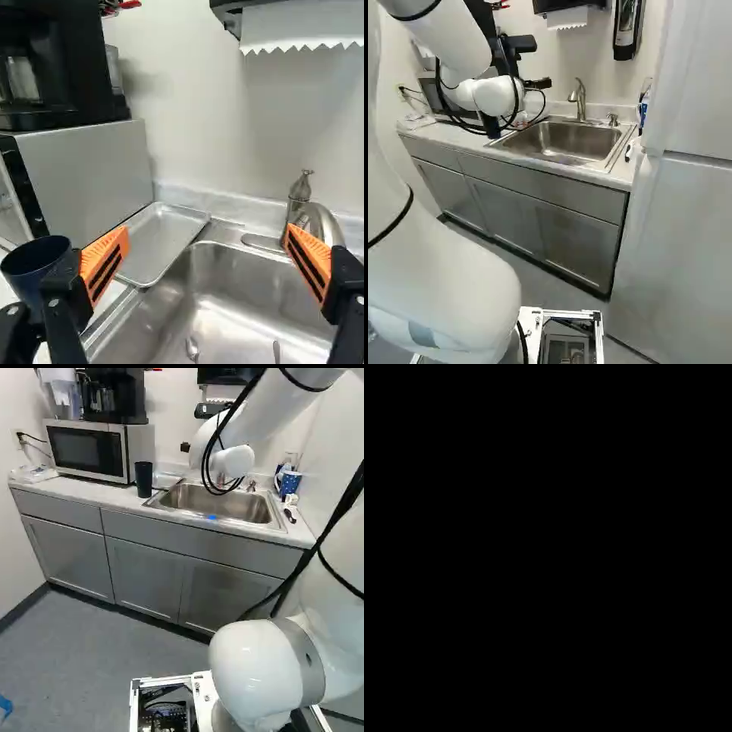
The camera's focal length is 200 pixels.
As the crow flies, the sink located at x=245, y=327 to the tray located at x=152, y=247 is 33.9 cm.
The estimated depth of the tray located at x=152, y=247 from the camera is 55.9 cm.
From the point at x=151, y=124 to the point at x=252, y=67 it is 37.9 cm.
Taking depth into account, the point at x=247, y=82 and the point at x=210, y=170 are 28.6 cm apart.
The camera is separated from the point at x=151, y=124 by 72.5 cm.
